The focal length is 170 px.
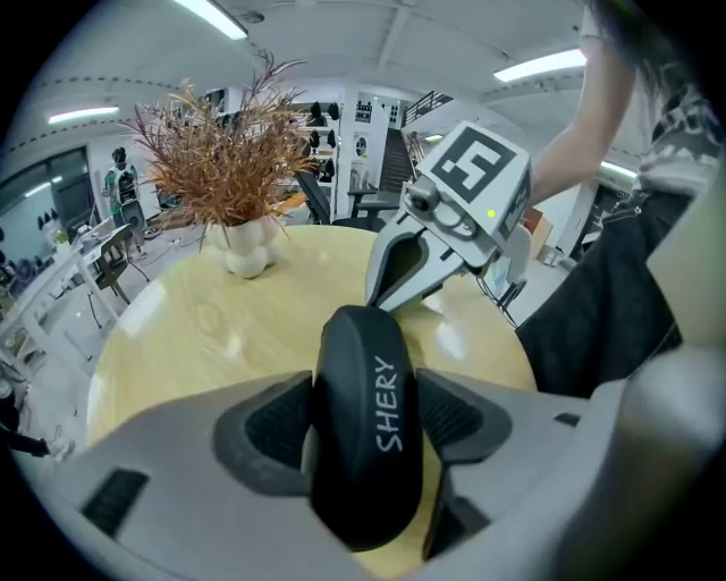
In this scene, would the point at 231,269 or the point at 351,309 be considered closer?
the point at 351,309

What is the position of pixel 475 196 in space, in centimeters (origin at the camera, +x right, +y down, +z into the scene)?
(8.0, -6.6, 9.9)

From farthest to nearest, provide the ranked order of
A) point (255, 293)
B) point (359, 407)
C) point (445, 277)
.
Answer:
point (255, 293), point (445, 277), point (359, 407)

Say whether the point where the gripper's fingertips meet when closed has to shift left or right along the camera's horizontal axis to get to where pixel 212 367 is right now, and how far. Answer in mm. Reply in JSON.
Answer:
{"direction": "left", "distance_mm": 147}

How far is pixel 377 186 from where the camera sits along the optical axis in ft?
14.724

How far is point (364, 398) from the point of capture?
7.5 centimetres

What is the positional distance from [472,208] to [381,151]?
207.90 inches

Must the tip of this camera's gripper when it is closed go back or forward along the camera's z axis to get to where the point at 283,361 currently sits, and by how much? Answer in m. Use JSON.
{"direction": "forward", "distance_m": 0.029}

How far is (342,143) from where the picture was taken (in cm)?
234.6

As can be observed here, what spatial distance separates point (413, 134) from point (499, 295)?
6962mm

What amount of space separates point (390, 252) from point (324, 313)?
0.100 m

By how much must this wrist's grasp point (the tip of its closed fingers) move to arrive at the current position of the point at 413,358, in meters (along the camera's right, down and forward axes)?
(0.042, 0.015, 0.049)

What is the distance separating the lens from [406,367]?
9.4cm

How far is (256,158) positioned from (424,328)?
0.263m

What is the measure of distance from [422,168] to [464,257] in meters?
0.086

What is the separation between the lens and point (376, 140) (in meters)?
3.801

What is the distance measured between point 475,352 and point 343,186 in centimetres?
334.8

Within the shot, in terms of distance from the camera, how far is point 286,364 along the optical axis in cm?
13.7

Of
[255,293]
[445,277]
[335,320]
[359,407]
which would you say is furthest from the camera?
[255,293]

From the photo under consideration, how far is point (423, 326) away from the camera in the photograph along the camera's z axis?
19.3 cm

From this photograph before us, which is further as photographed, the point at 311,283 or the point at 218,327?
the point at 311,283

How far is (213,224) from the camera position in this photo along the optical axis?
16.8cm

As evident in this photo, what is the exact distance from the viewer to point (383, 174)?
457.7 centimetres

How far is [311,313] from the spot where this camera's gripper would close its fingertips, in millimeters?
106

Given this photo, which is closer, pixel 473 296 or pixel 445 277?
pixel 445 277

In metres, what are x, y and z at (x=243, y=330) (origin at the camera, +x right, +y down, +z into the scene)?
(-0.126, 0.044, 0.156)

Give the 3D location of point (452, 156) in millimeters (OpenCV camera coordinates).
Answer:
(71, -107, 107)
